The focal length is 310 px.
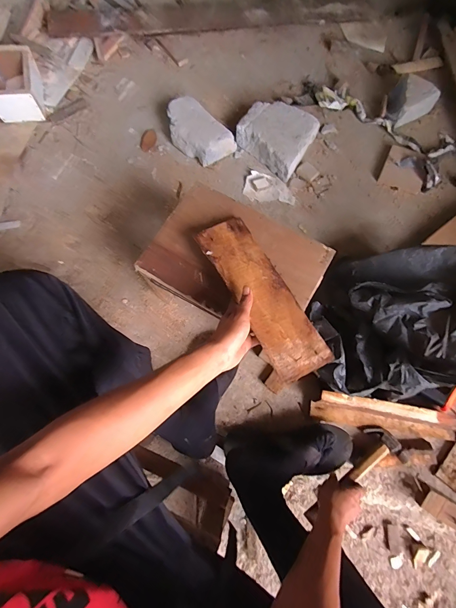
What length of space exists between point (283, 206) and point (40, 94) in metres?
0.822

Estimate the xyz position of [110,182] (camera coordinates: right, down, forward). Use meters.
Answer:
(-0.343, -0.354, 0.906)

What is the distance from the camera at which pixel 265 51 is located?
104.0cm

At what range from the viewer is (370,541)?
67.6 centimetres

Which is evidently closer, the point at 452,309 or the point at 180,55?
the point at 452,309

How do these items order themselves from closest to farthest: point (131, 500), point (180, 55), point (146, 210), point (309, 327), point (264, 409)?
point (131, 500) < point (309, 327) < point (264, 409) < point (146, 210) < point (180, 55)

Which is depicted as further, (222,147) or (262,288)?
(222,147)

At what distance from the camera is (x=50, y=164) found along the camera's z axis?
928 millimetres

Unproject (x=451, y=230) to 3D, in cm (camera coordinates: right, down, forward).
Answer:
(58.2, -19.1, 80.9)

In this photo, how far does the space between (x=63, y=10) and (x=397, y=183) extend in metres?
1.286

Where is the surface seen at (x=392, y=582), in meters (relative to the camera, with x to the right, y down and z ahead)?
(0.349, 0.590, 0.659)

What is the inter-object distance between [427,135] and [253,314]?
2.822 feet

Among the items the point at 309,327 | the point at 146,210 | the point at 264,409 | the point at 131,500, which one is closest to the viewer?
the point at 131,500

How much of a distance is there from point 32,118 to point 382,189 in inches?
41.90

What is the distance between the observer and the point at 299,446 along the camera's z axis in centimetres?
64.3

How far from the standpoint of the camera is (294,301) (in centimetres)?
54.9

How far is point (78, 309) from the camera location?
49.3 centimetres

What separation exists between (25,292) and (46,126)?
0.801 meters

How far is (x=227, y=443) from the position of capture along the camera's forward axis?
711mm

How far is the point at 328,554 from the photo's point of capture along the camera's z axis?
45.3cm

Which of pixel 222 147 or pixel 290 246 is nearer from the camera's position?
pixel 290 246

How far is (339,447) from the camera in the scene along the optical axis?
2.173 ft

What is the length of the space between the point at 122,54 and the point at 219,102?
389 mm
